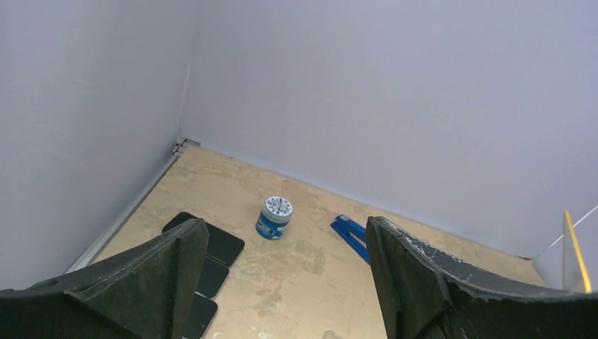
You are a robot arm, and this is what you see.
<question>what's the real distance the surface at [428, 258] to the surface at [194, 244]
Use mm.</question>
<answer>About 92 millimeters apart.</answer>
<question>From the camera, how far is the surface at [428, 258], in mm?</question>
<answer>The camera is 91 millimeters from the surface at [428, 258].</answer>
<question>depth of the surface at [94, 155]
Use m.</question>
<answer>0.442 meters from the camera.</answer>
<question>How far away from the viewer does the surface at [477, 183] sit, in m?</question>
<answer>It's roughly 0.849 meters from the lens.</answer>
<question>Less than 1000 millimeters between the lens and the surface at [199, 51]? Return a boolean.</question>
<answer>True</answer>
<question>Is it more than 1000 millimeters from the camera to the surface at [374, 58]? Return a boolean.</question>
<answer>False</answer>
